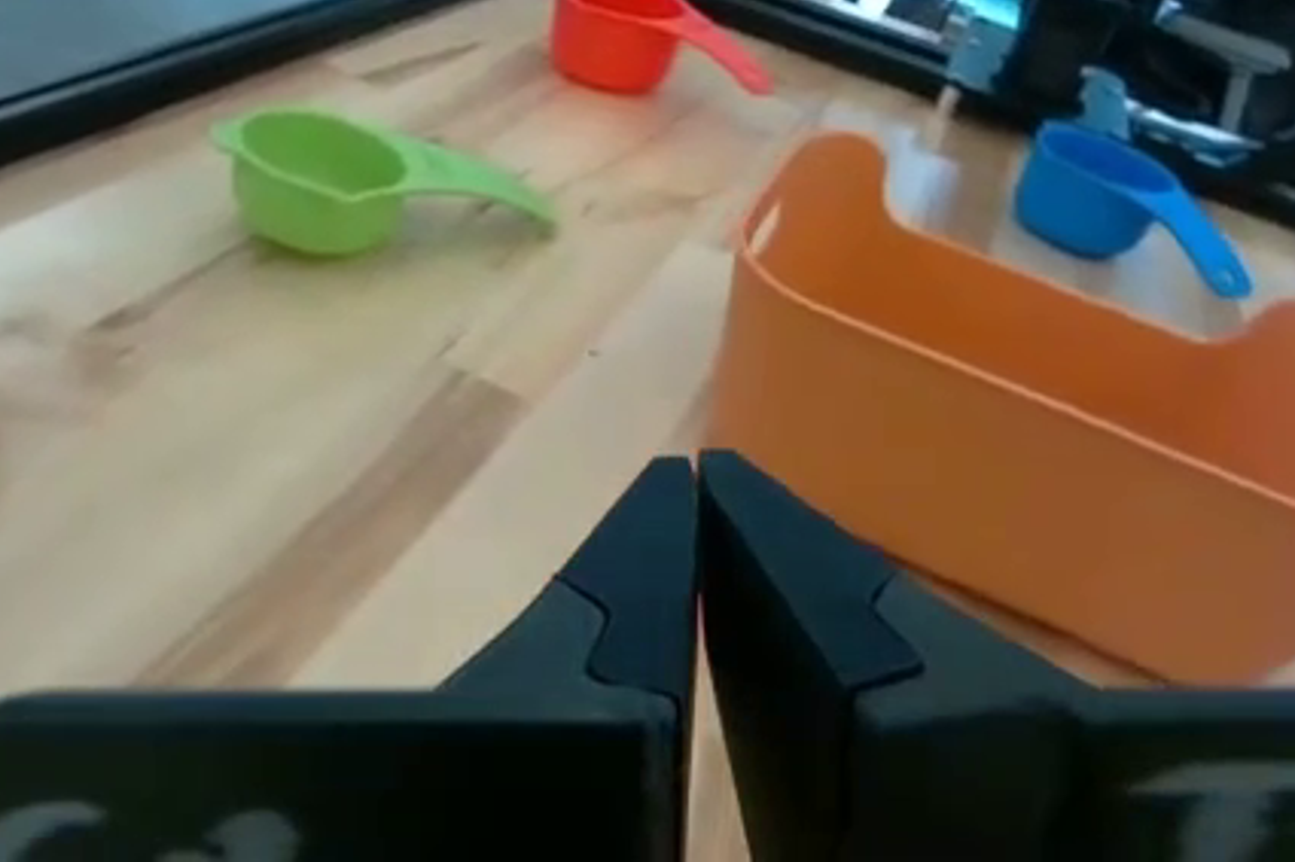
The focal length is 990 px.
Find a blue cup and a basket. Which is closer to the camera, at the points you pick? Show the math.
Blue cup: at (1095, 193), depth ≈ 53.4 cm
Basket: at (1089, 461), depth ≈ 26.6 cm
Comparison: 26.6 < 53.4
Closer to the camera: basket
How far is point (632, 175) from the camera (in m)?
0.54
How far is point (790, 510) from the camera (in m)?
0.09
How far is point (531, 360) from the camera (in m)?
0.37
